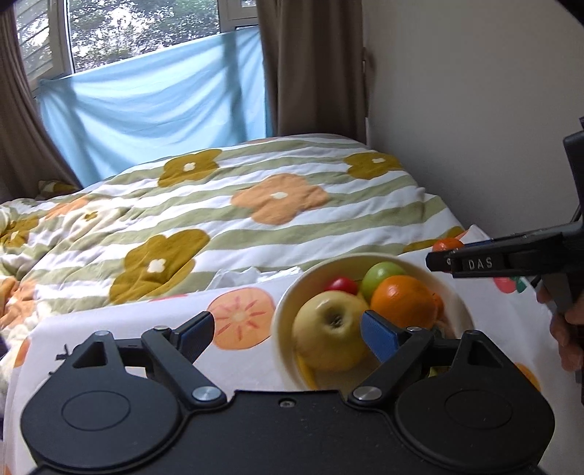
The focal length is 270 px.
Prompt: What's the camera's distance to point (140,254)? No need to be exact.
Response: 67cm

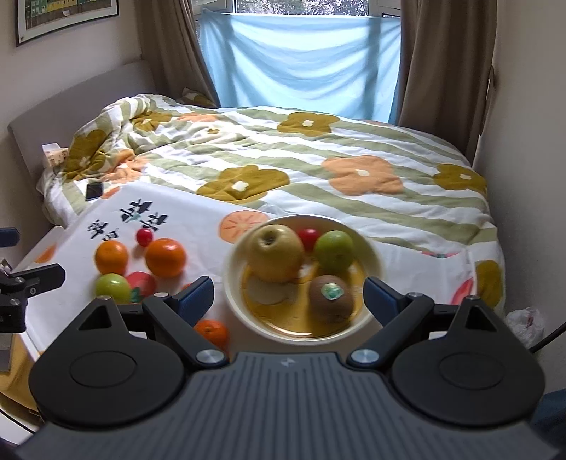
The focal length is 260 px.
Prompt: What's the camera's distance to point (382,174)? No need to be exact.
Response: 86cm

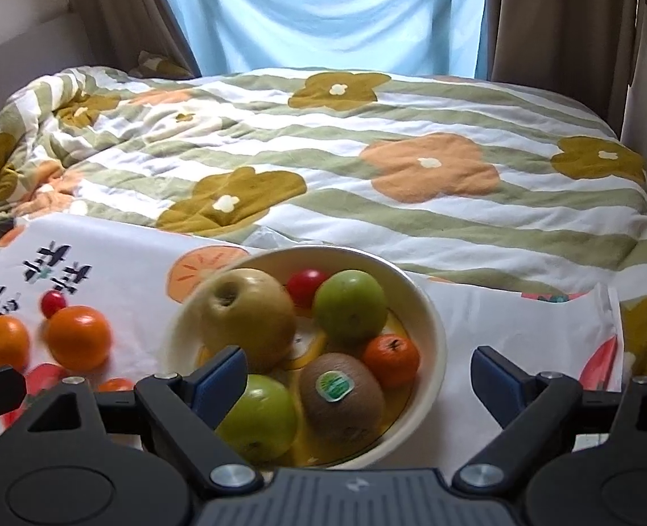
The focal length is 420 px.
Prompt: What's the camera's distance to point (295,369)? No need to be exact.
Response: 30cm

